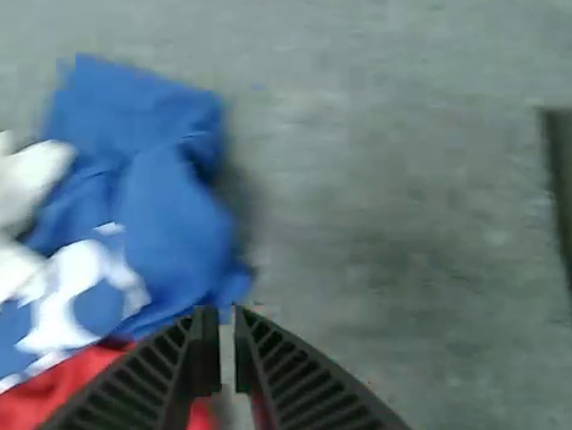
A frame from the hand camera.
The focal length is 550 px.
sensor-to-blue shirt near (148, 178) distance: 0.262m
the spot at (133, 270) camera range: 0.248m
camera range to the spot at (51, 381): 0.262m
the spot at (375, 341) depth: 0.291m
line length the spot at (557, 257) to the blue shirt near (148, 178): 0.217m
lens-to-spot at (101, 125) distance: 0.330m
the spot at (557, 257) depth from viewpoint: 0.301m
the spot at (443, 249) distance to camera: 0.305m
